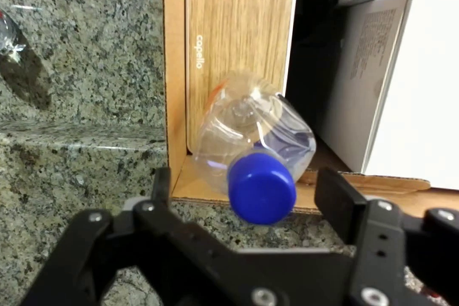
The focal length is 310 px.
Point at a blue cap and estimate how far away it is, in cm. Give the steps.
Position in the image: (262, 191)
Opposite edges: (260, 152), (264, 224)
Span in the image = √((264 - 260)² + (224 - 152)²) = 72 px
Physical span ≈ 3.4 cm
Depth = focal length × physical span / span in the image = 310 × 3.4 / 72 = 14.6 cm
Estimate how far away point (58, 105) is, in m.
0.503
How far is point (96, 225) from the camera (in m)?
0.106
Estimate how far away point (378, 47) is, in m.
0.244
